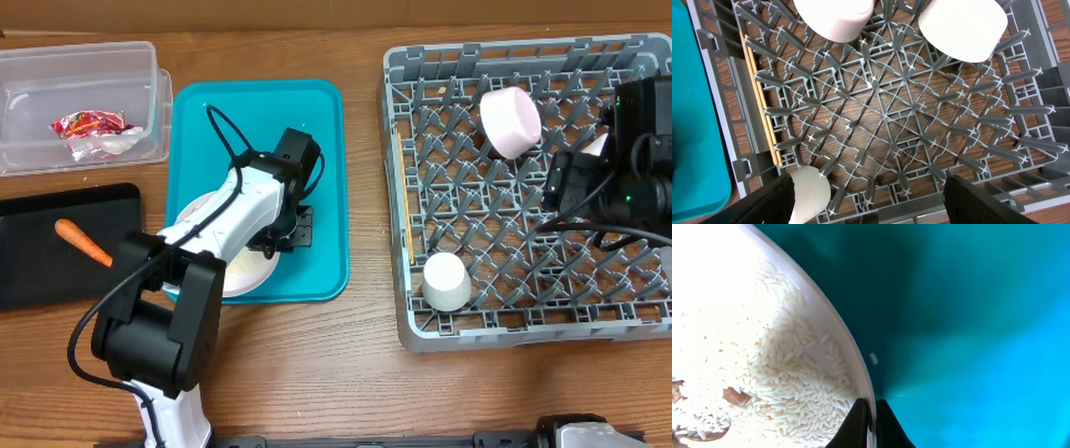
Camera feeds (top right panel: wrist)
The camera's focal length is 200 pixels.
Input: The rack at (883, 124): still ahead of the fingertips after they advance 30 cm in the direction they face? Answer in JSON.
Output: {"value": false}
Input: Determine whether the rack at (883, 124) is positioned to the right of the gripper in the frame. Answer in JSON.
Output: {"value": true}
